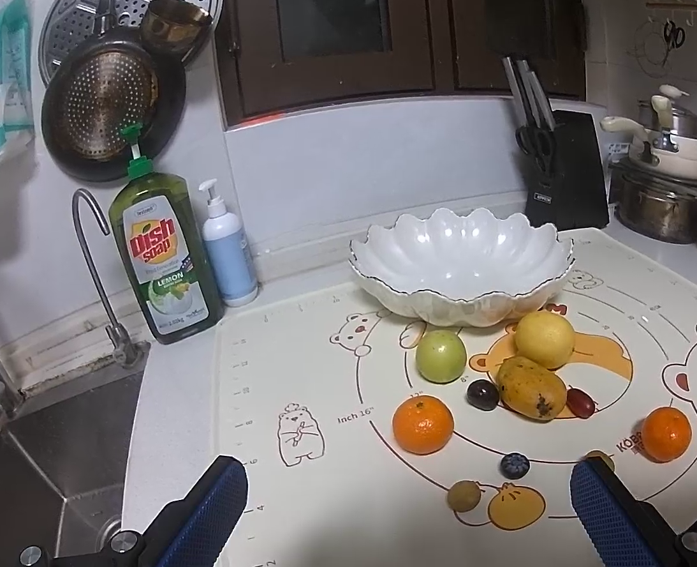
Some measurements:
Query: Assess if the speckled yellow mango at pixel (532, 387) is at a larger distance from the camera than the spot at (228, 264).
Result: nope
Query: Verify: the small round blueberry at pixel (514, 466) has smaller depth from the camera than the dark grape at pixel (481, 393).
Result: yep
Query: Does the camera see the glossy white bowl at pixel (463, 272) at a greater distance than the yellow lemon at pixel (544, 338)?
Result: yep
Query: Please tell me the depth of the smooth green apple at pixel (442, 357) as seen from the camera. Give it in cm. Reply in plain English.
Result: The camera is separated from the smooth green apple at pixel (442, 357) by 33.8 cm.
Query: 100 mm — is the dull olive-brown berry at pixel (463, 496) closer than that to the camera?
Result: nope
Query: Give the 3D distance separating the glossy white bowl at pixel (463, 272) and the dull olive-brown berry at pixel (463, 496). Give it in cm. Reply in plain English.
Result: The distance separating the glossy white bowl at pixel (463, 272) and the dull olive-brown berry at pixel (463, 496) is roughly 36.6 cm.
